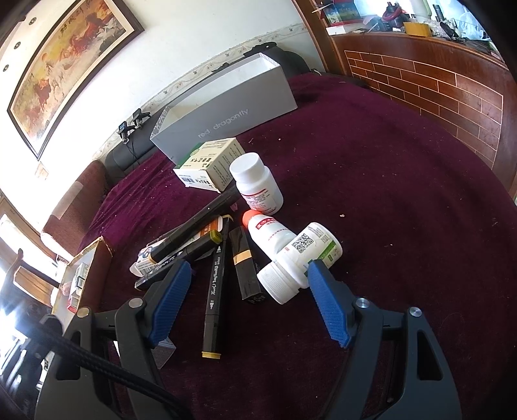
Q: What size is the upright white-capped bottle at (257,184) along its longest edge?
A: 64 millimeters
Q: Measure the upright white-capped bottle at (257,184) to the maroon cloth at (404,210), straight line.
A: 134 millimeters
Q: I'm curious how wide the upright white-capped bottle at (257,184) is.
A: 34 millimeters
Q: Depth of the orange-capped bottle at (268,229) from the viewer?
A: 155 millimeters
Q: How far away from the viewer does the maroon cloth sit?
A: 129 millimeters
